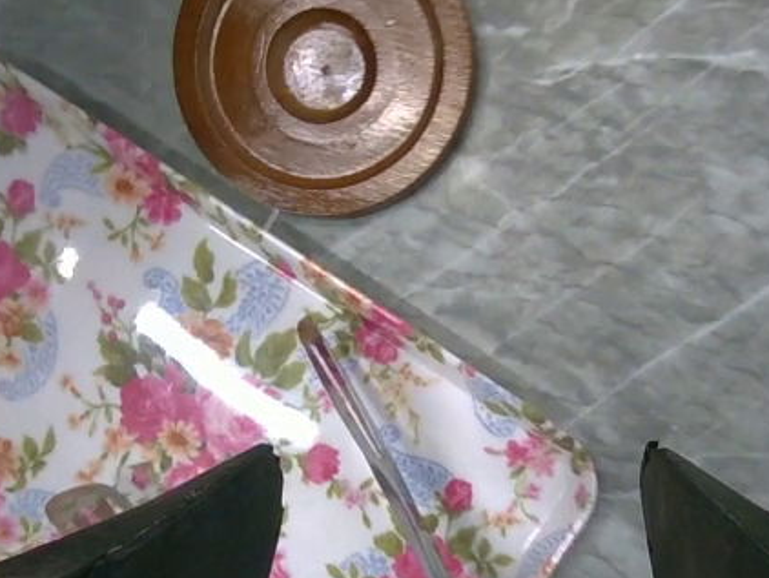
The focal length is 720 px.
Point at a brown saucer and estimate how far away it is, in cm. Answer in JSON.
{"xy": [323, 55], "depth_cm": 26.5}
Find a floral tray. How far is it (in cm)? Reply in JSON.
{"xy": [93, 319], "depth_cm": 27.6}
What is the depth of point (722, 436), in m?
0.274
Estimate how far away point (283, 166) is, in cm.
26.7
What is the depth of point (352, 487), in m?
0.277
